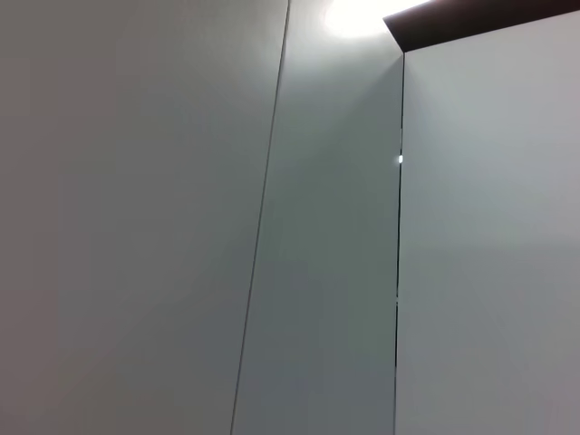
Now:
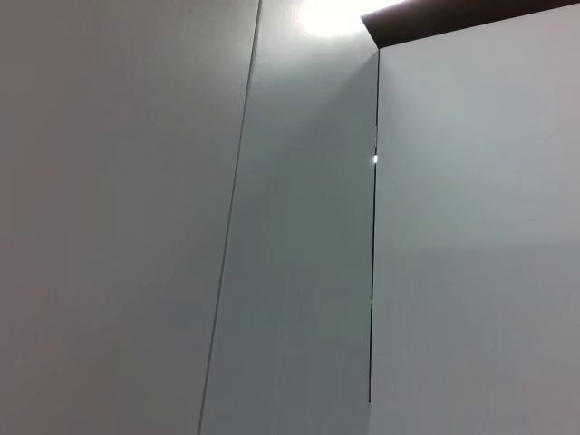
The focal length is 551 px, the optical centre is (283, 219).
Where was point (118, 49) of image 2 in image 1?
[157, 62]
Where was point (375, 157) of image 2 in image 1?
[400, 157]
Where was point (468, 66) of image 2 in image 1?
[492, 69]
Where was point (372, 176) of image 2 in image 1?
[396, 177]
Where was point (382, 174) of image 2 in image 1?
[407, 175]
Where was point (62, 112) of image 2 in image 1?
[108, 121]
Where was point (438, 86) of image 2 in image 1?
[462, 89]
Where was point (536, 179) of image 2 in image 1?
[560, 180]
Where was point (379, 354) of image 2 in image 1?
[403, 352]
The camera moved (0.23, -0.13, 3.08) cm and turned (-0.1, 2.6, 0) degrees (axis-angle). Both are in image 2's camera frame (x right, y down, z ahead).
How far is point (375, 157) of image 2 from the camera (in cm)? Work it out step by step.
Match in image 1: (400, 157)
Lens distortion: small
With the camera's turn undone = (400, 157) rotated by (0.1, -2.6, 0) degrees = (374, 157)
Disparity in x = 374 - 375 = -1 px, too small to triangulate
Depth by eye: about 105.5 cm
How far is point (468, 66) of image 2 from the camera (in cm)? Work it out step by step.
Match in image 1: (492, 69)
Lens distortion: small
With the camera's turn undone = (492, 69) rotated by (0.1, -2.6, 0) degrees = (464, 70)
Disparity in x = 464 - 468 = -4 px, too small to triangulate
Depth by eye: about 103.3 cm
